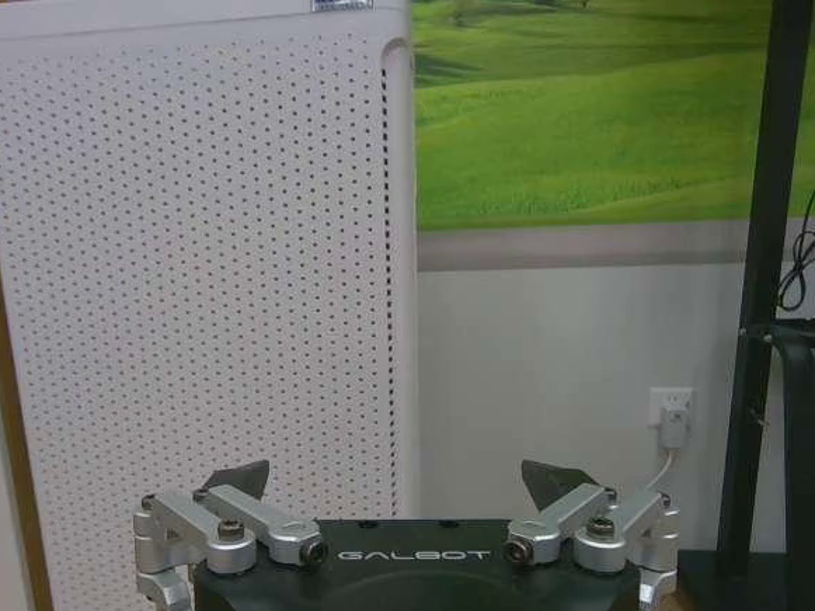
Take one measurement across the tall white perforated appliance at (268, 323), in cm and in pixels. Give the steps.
Physical size ≈ 54.6 cm
Opposite edges: (14, 344), (416, 311)
Apparent size = sqrt((416 - 14)^2 + (344 - 311)^2) = 403 px
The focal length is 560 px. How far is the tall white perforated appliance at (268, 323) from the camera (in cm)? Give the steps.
Depth = focal length * physical size / apparent size = 560 * 54.6 / 403 = 75.9 cm
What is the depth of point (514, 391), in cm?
120.7
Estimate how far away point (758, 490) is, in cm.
117.6
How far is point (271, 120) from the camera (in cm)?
64.2
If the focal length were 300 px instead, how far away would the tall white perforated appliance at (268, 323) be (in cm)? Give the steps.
Depth = focal length * physical size / apparent size = 300 * 54.6 / 403 = 40.6 cm
